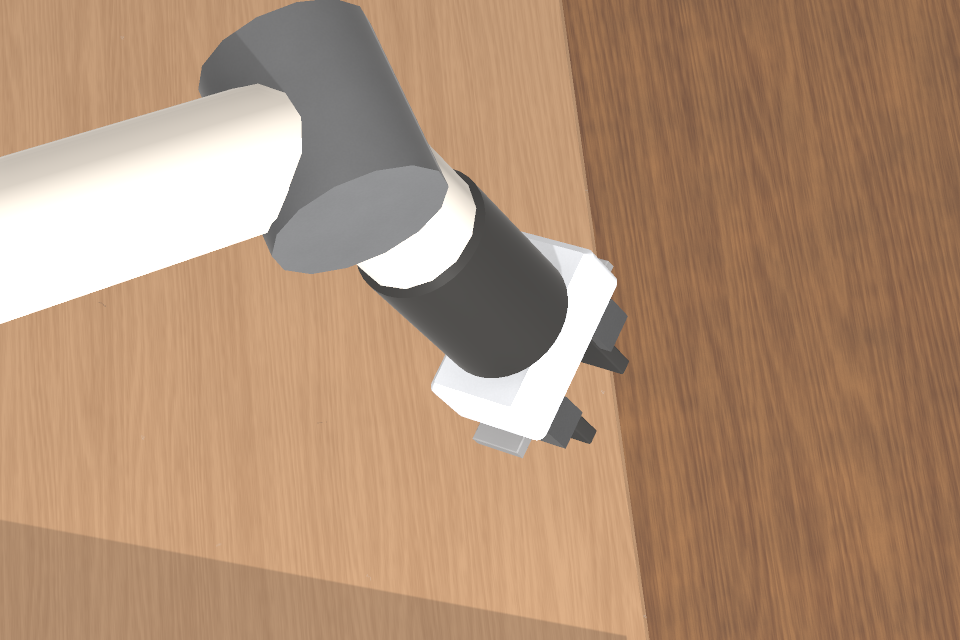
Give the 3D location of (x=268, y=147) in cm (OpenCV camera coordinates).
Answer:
(-7.0, -5.7, 79.7)

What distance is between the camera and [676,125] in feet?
6.91

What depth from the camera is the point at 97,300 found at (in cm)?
135.6

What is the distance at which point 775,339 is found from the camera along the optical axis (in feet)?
6.64

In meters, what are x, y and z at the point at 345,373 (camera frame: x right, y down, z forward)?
(-0.075, 0.030, 1.337)

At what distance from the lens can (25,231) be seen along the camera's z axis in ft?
2.43

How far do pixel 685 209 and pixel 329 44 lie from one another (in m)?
1.27

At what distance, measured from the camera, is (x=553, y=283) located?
3.064 ft

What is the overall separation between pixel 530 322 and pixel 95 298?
19.48 inches

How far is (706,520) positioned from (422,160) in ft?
3.89

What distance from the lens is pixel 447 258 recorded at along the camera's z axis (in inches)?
34.48

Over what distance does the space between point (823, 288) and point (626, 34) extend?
29.8cm

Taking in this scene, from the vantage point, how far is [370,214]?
2.707ft

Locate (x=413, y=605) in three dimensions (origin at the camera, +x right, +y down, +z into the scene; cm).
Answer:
(-3.6, 15.3, 128.3)

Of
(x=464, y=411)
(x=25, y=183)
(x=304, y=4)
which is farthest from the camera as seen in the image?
(x=464, y=411)

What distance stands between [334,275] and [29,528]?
221mm

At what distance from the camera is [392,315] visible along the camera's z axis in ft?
4.43

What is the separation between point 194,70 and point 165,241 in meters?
0.65

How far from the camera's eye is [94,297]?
135.6 centimetres

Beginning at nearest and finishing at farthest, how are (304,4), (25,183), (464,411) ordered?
1. (25,183)
2. (304,4)
3. (464,411)

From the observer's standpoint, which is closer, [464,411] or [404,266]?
[404,266]

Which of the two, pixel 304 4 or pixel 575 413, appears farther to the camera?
pixel 575 413

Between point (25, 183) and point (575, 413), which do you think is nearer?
point (25, 183)
